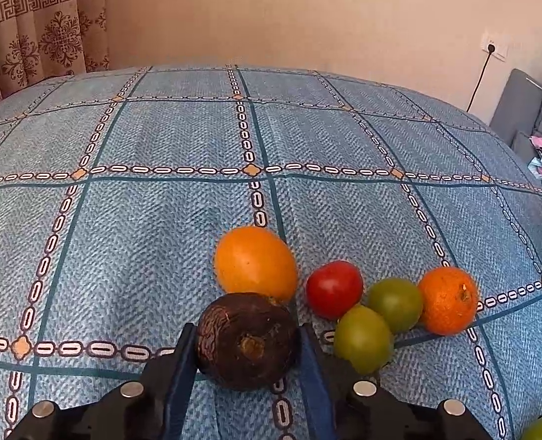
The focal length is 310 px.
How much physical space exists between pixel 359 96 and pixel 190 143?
0.267 m

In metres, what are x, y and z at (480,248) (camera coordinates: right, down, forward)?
(0.170, 0.017, 0.204)

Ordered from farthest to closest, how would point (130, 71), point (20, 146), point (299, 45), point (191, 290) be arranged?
point (299, 45) → point (130, 71) → point (20, 146) → point (191, 290)

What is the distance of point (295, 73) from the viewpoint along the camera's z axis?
16.47 inches

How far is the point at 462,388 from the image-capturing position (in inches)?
4.90

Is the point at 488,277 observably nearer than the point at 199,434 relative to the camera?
No

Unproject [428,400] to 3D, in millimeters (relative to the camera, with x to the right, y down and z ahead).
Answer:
(83, 87, 120)

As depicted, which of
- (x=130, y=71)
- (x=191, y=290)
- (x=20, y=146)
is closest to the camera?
(x=191, y=290)

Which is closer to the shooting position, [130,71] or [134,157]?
[134,157]

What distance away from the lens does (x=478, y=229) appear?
0.718ft

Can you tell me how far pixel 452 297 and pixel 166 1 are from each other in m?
1.090

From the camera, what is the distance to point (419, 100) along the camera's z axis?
1.398ft

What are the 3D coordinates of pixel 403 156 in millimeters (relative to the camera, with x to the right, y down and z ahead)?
(129, -65, 274)

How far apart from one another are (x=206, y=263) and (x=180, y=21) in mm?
1013

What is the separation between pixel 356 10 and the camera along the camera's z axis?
2.879ft

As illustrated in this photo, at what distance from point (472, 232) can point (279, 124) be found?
193 mm

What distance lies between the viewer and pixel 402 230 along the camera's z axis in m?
0.202

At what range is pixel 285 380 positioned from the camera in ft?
0.397

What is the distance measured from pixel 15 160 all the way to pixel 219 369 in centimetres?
24.5

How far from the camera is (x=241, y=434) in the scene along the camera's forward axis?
10.1 centimetres

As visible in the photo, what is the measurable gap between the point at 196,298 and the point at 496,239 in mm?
249

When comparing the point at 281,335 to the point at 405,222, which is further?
the point at 405,222

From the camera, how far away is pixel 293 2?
84.9 centimetres
